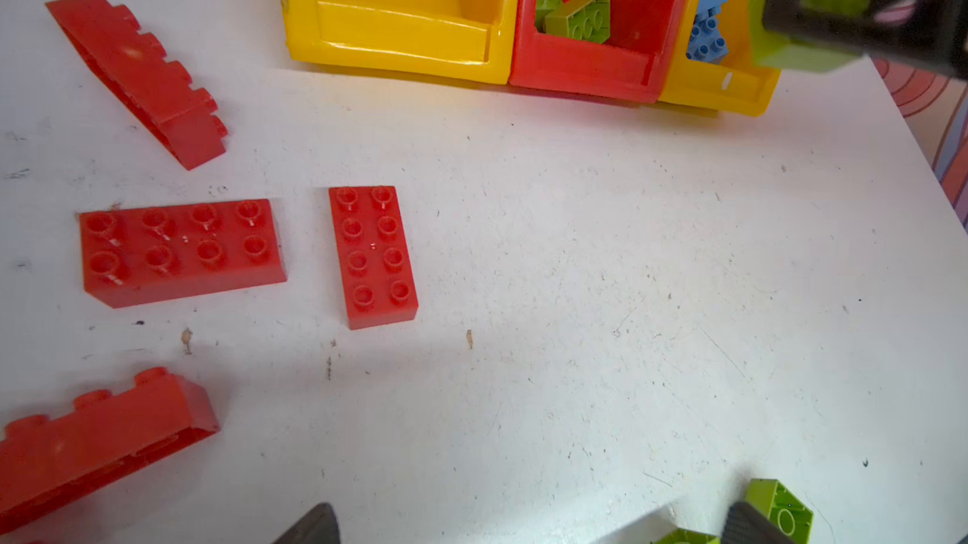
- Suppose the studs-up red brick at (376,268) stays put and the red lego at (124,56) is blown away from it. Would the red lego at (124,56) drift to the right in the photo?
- no
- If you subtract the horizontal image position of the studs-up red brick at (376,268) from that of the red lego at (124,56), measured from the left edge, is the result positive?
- no
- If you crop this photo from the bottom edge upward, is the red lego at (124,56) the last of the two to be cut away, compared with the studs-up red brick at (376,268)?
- yes
